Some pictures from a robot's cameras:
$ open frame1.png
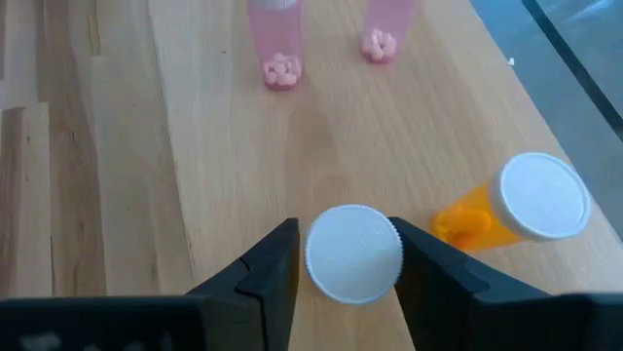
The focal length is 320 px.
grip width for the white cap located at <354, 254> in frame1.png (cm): 2.6
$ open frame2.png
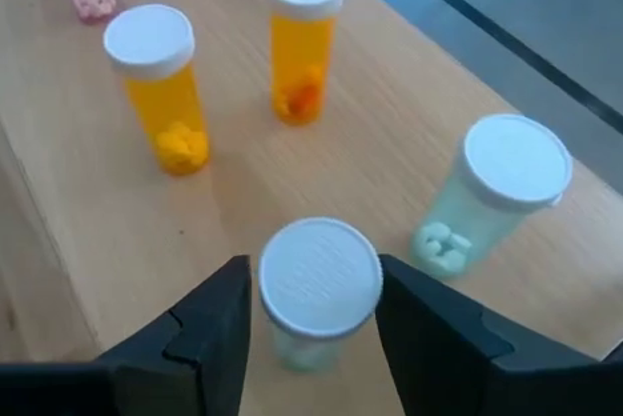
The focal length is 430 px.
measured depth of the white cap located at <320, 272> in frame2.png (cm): 9.0
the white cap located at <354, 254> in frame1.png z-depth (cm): 8.3
